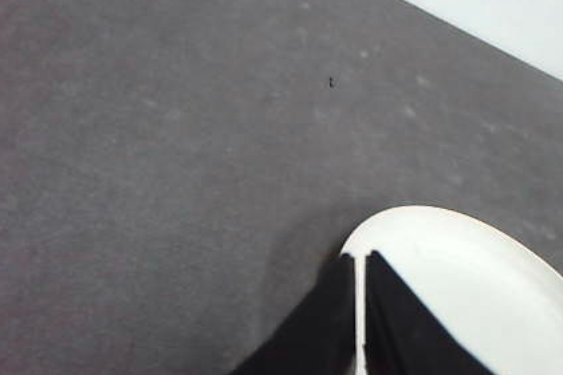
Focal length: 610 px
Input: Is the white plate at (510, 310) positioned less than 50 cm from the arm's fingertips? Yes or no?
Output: yes
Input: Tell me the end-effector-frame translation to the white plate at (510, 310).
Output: 9.2 cm to the right; 17.3 cm down; 21.3 cm forward
